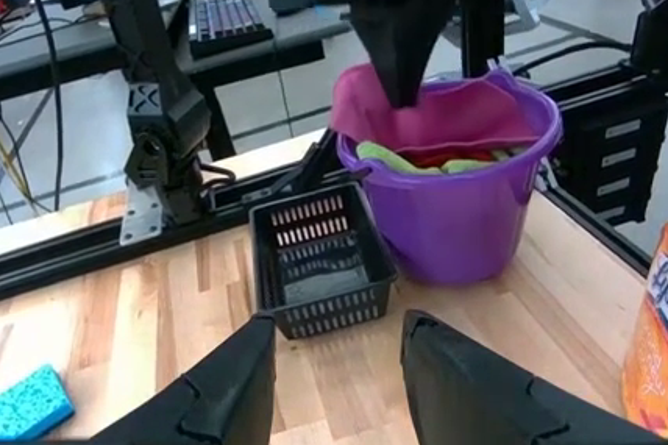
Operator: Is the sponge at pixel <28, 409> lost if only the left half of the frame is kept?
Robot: no
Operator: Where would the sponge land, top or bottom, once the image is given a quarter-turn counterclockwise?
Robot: bottom
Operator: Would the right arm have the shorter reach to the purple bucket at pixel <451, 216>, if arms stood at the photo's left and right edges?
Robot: yes
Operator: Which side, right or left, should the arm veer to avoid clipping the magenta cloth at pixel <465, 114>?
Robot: left
